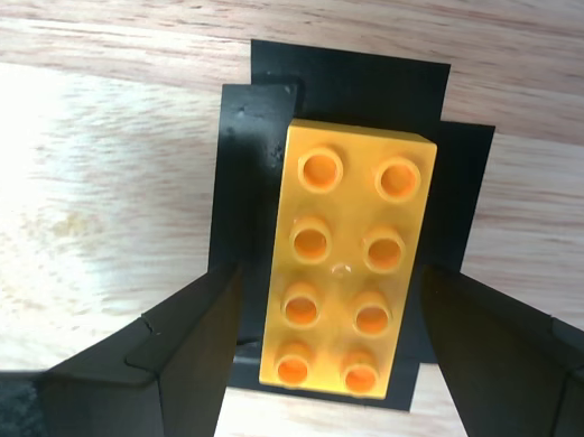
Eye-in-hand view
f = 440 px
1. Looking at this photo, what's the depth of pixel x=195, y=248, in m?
Around 0.129 m.
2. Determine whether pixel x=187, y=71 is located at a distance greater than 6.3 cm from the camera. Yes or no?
Yes.
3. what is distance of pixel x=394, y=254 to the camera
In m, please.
Around 0.102 m.
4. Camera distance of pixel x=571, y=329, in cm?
Around 7.1 cm.
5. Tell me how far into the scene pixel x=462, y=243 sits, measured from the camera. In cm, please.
Around 12.2 cm.
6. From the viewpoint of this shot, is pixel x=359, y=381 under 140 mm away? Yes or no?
Yes.
